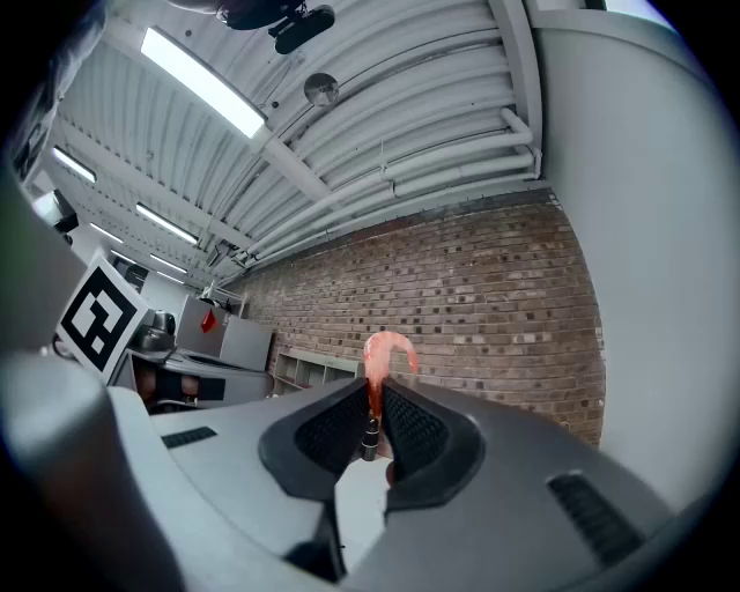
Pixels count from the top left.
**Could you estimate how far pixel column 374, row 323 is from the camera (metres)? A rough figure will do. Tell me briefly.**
Approximately 1.2m.

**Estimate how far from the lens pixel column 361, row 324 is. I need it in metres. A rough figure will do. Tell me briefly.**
Depth: 1.3m.

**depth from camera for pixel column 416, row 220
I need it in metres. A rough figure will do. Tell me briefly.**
It's roughly 1.4m from the lens.

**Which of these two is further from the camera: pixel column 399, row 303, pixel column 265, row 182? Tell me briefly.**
Pixel column 265, row 182, it's more distant.

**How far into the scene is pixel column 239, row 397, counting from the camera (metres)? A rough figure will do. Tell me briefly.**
Around 0.1m.

